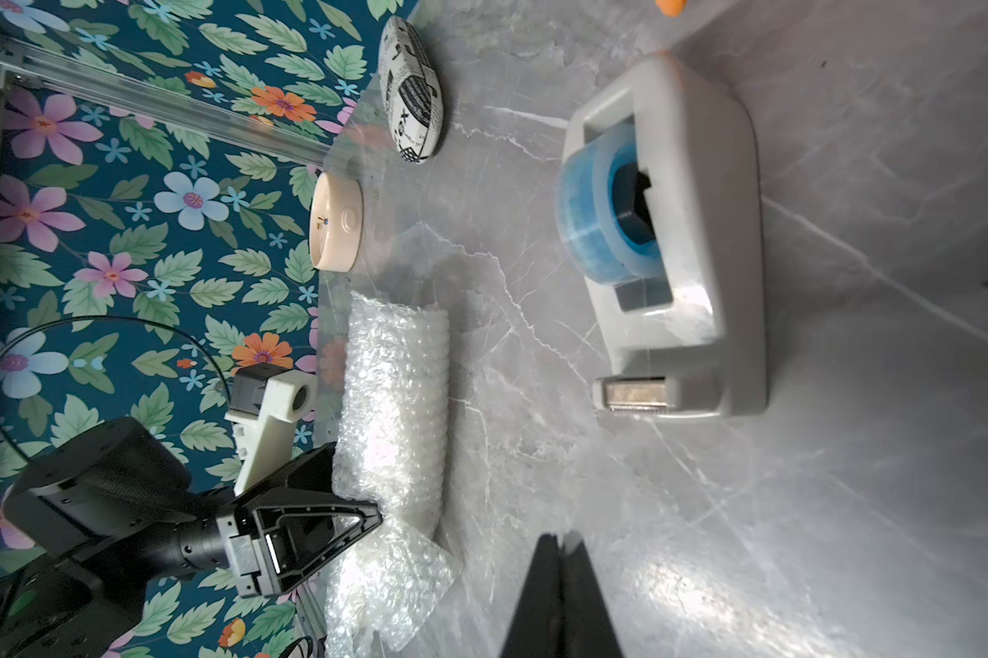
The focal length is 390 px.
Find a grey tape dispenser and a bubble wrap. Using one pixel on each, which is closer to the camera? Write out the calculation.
Grey tape dispenser: at (667, 249), depth ≈ 12.4 cm
Bubble wrap: at (387, 368), depth ≈ 25.9 cm
Compare the depths: 12.4 < 25.9
Closer: grey tape dispenser
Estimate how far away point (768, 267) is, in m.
0.140
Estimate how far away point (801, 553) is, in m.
0.127
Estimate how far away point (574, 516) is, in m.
0.204
